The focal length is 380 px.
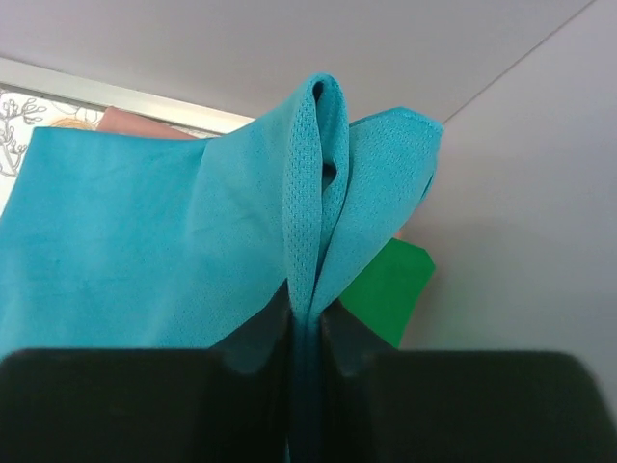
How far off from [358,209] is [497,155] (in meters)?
0.17

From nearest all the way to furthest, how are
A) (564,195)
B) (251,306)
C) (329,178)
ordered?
(329,178)
(251,306)
(564,195)

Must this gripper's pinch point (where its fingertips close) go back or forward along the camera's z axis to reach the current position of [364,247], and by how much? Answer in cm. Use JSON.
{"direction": "back", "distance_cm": 3.7}

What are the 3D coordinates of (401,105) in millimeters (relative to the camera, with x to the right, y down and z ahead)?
(74, -104, 302)

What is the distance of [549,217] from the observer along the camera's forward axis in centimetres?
19.4

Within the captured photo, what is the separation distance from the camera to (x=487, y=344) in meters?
0.22

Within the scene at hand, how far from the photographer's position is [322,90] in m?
0.12

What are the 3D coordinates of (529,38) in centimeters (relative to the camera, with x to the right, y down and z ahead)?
(12.7, -11.4, 21.5)

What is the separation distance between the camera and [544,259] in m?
0.19

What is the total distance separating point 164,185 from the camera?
0.726 ft

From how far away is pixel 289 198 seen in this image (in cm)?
10.8

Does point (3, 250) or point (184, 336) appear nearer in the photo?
point (184, 336)

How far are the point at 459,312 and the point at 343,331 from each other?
0.19m

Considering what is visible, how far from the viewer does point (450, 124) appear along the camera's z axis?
310 mm

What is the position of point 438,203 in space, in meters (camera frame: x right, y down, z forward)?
(0.105, -0.027, 0.307)

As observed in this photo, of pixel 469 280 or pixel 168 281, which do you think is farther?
pixel 469 280

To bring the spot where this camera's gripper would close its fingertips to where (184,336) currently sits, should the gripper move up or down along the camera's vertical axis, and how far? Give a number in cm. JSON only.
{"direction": "down", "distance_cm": 2.7}

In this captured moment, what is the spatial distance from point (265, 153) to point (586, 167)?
5.94 inches

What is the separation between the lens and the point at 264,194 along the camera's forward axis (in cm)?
17.0

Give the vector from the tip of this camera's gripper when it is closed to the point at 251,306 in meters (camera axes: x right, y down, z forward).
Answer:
(-0.024, 0.011, 0.015)

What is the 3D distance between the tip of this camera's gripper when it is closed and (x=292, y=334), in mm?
51

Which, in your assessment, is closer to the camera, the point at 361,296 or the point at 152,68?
the point at 361,296

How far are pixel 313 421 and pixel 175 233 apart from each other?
143mm

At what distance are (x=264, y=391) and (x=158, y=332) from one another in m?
0.14

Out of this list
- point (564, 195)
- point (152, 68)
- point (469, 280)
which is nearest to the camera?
point (564, 195)

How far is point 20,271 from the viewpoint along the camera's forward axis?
0.20 meters
